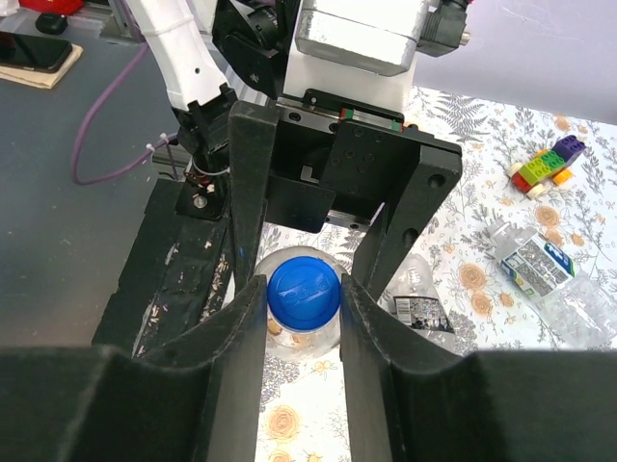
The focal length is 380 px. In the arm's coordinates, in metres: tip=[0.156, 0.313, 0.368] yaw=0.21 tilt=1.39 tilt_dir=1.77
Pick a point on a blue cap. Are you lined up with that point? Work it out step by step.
Blue cap: pixel (303, 286)
Going straight down, the gripper lands at: (305, 283)
Offset right in the picture ≈ -0.001 m
Offset up in the picture ≈ -0.002 m
Picture right, in the arm's axes = (cos(yaw), sin(yaw)) = (cos(0.21), sin(0.21)) = (0.978, 0.208)
Picture up, in the arm's axes = (-sin(yaw), cos(yaw)) = (-0.208, 0.978)
Move = offset right × picture right + offset up × picture up = -0.001 × (0.978, 0.208) + (-0.002) × (-0.208, 0.978) = (-0.001, -0.002) m
New position = tip + move = (0.156, 0.313) + (-0.001, -0.002) = (0.155, 0.311) m
Length of the move = √((-0.001)² + (-0.002)²) = 0.002 m
Lined up (within 0.02 m)? 0.002 < 0.02, so yes
